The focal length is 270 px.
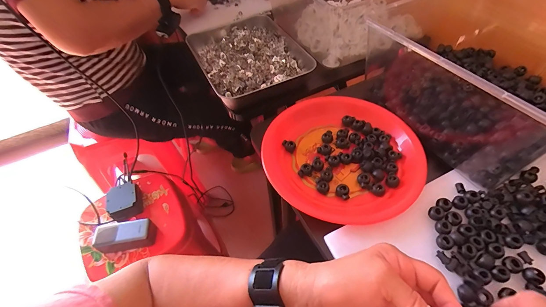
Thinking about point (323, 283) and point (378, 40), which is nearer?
point (323, 283)

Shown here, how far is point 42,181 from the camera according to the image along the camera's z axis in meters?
1.410

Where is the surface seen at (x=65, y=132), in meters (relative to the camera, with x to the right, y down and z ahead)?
(-1.112, -0.114, 1.428)

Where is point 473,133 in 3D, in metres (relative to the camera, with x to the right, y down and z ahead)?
(0.287, -0.029, 0.381)

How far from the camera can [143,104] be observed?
0.746 metres

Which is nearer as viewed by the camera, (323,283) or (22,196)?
(323,283)

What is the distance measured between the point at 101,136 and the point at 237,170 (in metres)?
0.618

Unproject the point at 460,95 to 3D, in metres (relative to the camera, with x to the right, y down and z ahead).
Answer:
(0.292, -0.090, 0.415)

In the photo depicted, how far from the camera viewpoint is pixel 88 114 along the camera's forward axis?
2.360ft

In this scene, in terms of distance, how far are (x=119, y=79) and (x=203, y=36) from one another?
0.900 ft

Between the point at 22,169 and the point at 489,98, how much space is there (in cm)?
188.7

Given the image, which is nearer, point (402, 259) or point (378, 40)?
point (402, 259)

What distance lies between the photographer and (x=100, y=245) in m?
0.622

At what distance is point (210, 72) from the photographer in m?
0.534

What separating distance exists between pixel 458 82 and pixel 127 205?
0.753 metres

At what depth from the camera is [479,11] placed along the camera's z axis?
50.7 centimetres

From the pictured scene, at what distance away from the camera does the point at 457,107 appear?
1.343ft

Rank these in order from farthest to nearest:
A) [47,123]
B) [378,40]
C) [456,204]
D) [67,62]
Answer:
[47,123] > [67,62] > [378,40] > [456,204]

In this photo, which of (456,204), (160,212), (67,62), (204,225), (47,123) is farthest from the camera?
(47,123)

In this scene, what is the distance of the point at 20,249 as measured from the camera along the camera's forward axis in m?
1.420

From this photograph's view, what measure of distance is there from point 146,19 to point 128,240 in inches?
19.69

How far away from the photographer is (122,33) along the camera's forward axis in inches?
21.59

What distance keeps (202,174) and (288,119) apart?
880mm
